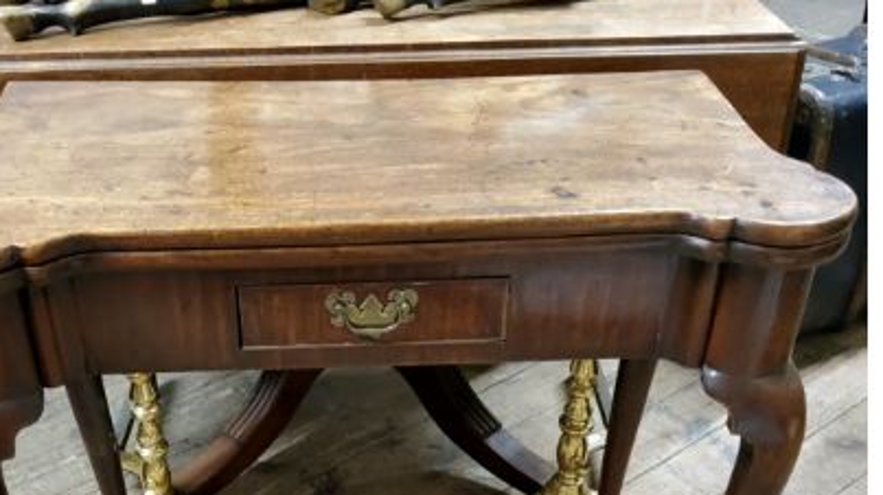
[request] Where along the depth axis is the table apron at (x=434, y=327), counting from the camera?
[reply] 1.51 m
